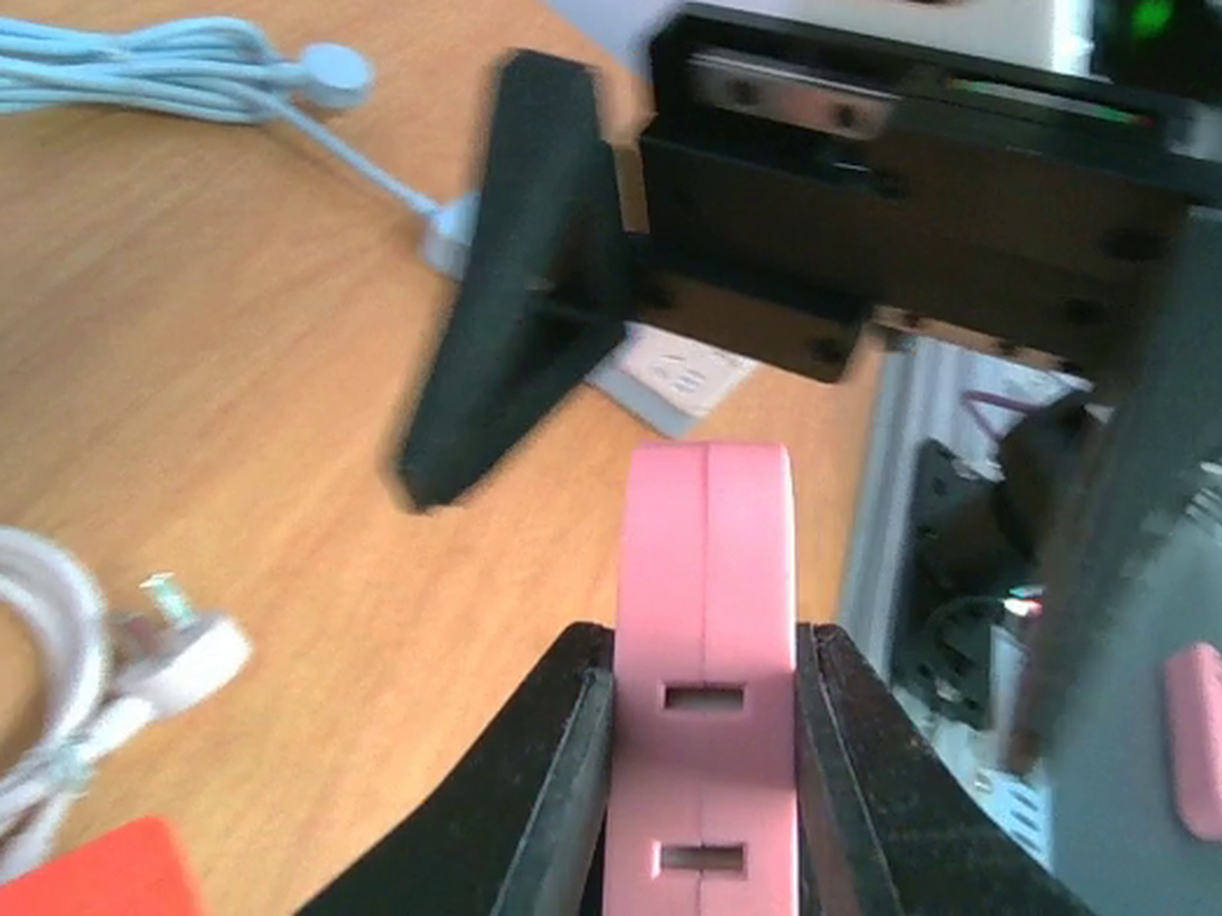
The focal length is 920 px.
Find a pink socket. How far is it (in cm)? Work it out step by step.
Position in the image: (706, 671)
Endpoints: (615, 678), (793, 678)
Size in pixels = 793 - 615 = 178 px
True size ~ 1.6 cm
Distance from the camera = focal length * true size / size in pixels = 920 * 1.6 / 178 = 8.3 cm
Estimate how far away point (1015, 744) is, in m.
0.109
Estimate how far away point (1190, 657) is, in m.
0.654
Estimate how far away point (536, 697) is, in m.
0.075
